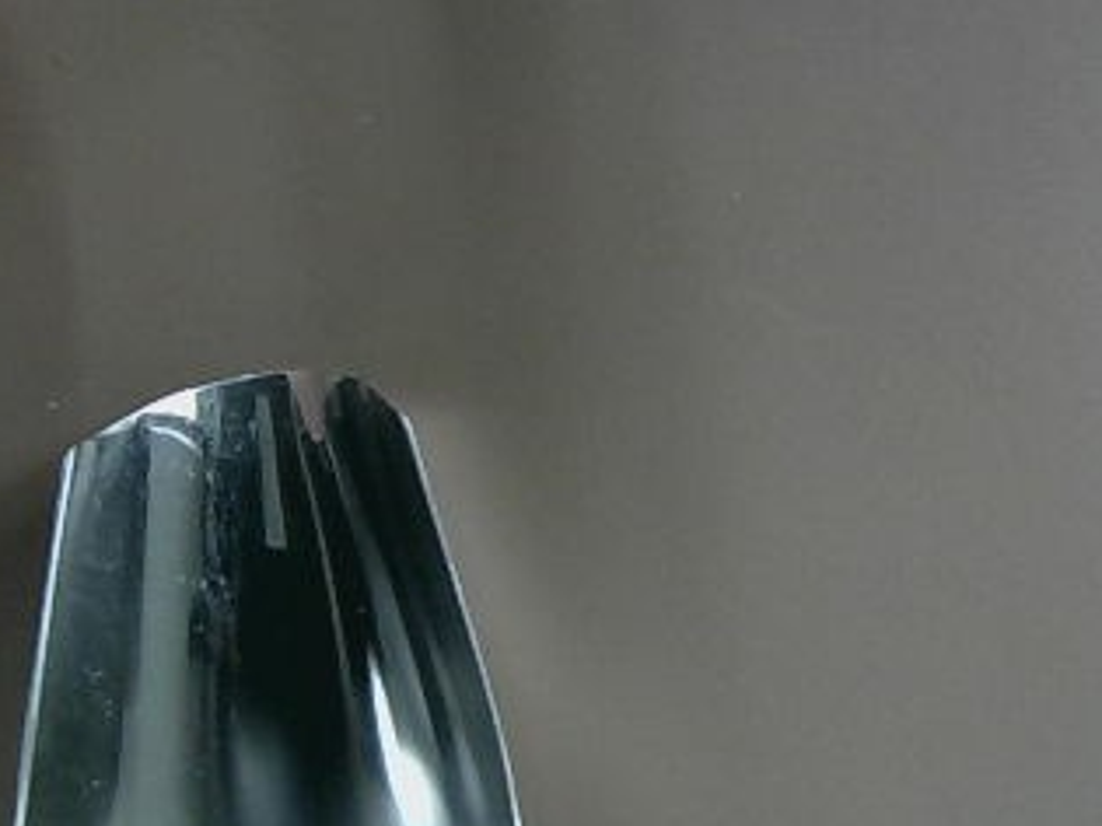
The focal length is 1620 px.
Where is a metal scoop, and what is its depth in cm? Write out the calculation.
Pixel: (267, 824)
Edge pixels: (19, 801), (512, 801)
Apparent size = 512 − 19 = 493 px
Physical size ≈ 9.4 cm
Depth = focal length × physical size / apparent size = 1620 × 9.4 / 493 = 30.9 cm
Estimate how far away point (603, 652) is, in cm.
33.8
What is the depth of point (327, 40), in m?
0.340
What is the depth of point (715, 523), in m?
0.337
